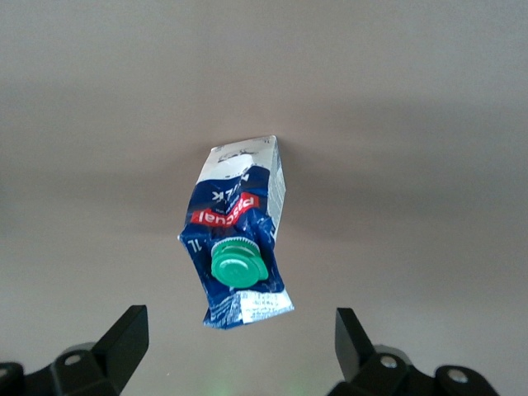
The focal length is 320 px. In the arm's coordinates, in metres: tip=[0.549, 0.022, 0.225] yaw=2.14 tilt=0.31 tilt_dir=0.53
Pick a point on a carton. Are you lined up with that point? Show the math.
Carton: at (240, 239)
Where the gripper would land: (248, 275)
Gap right in the image ≈ -0.004 m
Gap up in the image ≈ 0.019 m
Image right, in the arm's axes = (cos(yaw), sin(yaw)) = (cos(2.14), sin(2.14)) = (-0.539, 0.842)
Image up, in the arm's axes = (-sin(yaw), cos(yaw)) = (-0.842, -0.539)
Move = gap right × image right + gap up × image up = -0.004 × (-0.539, 0.842) + 0.019 × (-0.842, -0.539) = (-0.014, -0.014) m
New position = tip + move = (0.549, 0.022) + (-0.014, -0.014) = (0.535, 0.008) m
Length of the move = √((-0.014)² + (-0.014)²) = 0.01980 m
Lined up (within 0.02 m)? 0.01980 < 0.02, so yes
